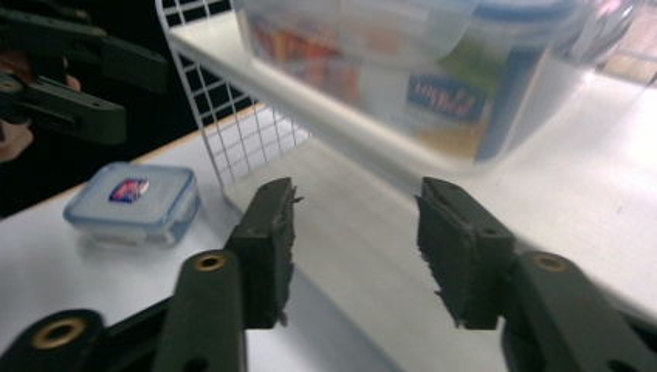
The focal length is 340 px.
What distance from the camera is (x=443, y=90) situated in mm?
121

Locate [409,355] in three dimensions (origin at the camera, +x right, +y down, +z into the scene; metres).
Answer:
(0.065, 0.136, 0.267)

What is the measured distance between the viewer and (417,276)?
0.32m

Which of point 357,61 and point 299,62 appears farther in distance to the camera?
point 299,62

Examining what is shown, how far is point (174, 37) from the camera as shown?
0.28m

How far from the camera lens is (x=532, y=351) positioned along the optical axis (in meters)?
0.06

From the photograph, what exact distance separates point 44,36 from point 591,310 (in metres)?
0.28

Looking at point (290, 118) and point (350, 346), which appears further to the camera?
point (350, 346)

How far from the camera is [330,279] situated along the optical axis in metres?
0.32

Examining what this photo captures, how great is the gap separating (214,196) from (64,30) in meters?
0.25

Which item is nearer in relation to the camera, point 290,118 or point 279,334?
point 290,118

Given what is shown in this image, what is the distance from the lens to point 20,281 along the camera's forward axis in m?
0.35

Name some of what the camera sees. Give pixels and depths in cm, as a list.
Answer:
- small lidded box (134,203): 35.8 cm

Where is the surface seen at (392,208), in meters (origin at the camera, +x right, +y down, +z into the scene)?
(0.073, 0.026, 0.379)

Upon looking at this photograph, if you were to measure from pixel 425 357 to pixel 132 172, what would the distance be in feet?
1.20

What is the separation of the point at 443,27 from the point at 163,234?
1.100 feet

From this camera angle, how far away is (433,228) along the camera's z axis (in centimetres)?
9.3

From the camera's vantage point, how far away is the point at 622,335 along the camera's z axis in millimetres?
51
